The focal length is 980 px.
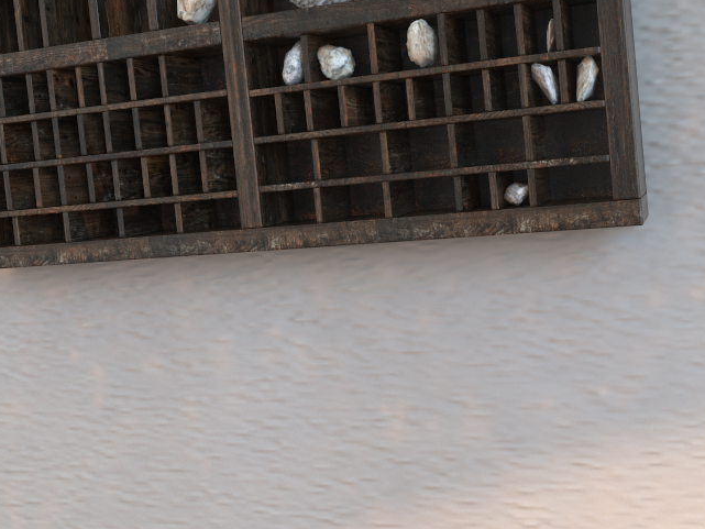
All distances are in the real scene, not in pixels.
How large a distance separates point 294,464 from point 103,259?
0.19 meters

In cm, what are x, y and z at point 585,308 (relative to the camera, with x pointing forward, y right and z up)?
(60, 14, -3)

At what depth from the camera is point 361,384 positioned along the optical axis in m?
0.65

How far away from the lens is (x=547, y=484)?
24.1 inches

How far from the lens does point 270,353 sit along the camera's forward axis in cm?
67

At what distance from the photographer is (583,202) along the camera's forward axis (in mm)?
537

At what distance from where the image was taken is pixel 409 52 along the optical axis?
0.56 metres

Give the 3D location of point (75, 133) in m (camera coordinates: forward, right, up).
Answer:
(0.66, -0.19, 0.09)

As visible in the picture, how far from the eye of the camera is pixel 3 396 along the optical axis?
752mm

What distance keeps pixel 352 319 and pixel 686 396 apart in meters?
0.21

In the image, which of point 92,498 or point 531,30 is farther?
point 92,498

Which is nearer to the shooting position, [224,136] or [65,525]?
[224,136]

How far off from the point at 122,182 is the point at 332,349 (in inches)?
7.0

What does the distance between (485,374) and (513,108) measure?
0.55 ft

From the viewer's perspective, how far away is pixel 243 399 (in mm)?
682

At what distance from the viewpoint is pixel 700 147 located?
0.56 metres

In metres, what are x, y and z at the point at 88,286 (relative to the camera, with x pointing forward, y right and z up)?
(0.72, -0.19, -0.02)

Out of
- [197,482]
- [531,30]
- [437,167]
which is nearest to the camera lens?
[531,30]

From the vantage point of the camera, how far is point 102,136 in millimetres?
657

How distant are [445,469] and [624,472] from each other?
0.37 ft

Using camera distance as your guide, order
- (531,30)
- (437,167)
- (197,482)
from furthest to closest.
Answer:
(197,482), (437,167), (531,30)

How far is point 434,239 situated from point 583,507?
19cm
